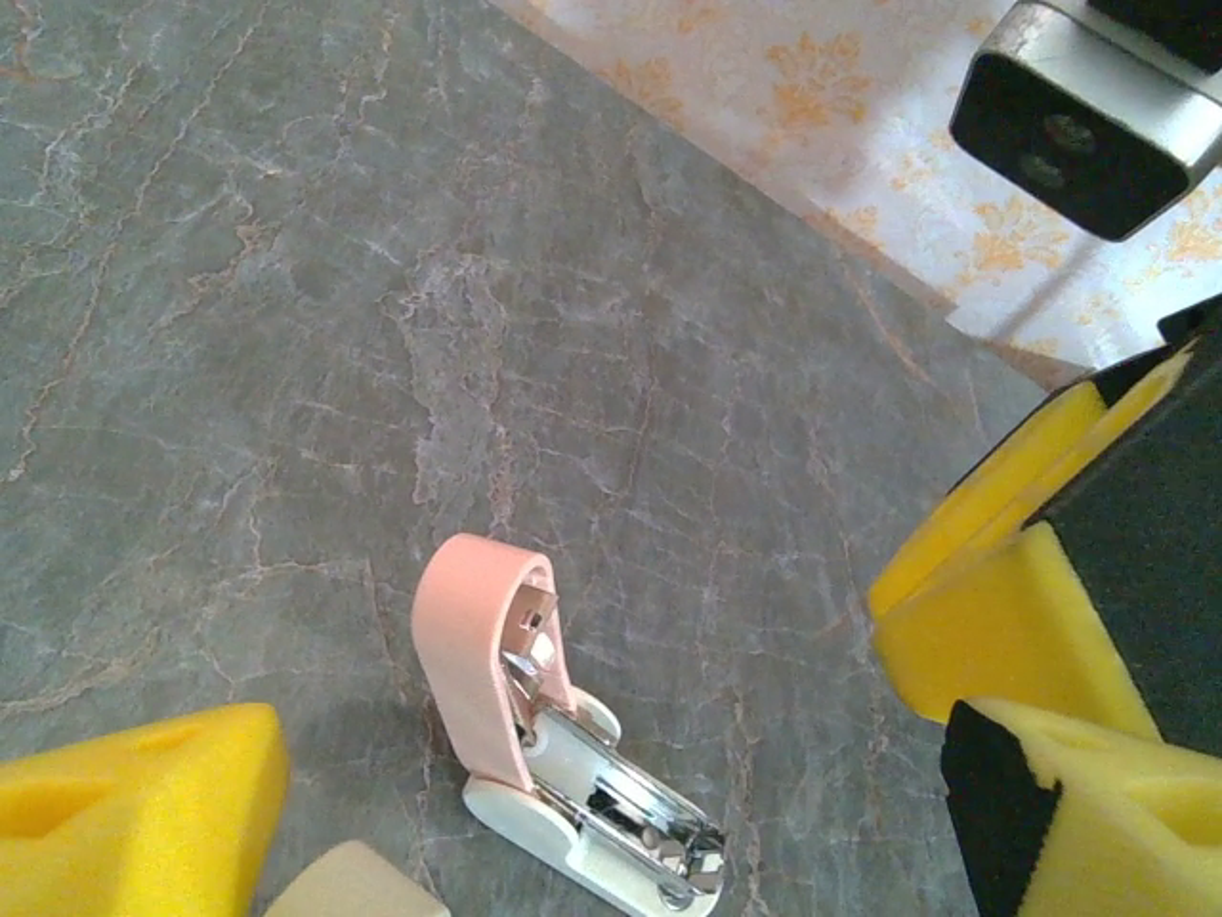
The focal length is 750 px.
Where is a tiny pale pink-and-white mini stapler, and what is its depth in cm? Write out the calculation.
Position in the image: (548, 784)
Endpoints: (464, 799), (606, 709)
Size in pixels = sqrt((606 - 464)^2 + (799 - 709)^2) = 168 px
Real size: about 3.4 cm
Distance from the camera = focal length * real size / size in pixels = 750 * 3.4 / 168 = 15.2 cm
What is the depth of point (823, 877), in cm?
19.7
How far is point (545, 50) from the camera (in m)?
0.339
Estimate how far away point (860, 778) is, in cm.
21.9
